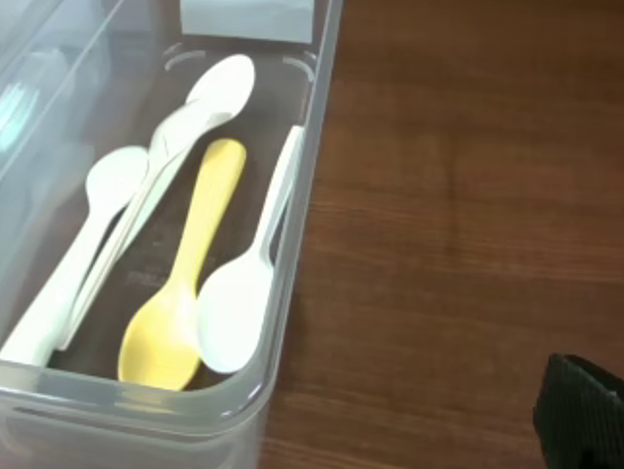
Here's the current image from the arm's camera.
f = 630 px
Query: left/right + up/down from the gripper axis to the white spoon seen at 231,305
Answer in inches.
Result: left: 0.1 in, then down: 3.9 in
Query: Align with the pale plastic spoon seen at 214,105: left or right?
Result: left
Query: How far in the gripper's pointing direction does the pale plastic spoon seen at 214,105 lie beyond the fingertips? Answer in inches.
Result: 10.9 in
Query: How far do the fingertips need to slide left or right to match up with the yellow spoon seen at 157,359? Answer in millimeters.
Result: left: 31 mm
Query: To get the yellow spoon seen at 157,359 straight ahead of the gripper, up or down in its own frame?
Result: down
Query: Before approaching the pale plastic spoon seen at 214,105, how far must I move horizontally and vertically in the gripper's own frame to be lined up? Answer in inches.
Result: left: 0.5 in, then down: 2.3 in
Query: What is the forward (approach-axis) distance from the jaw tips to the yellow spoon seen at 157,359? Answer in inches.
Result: 4.8 in
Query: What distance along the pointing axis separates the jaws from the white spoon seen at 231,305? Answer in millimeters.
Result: 145 mm
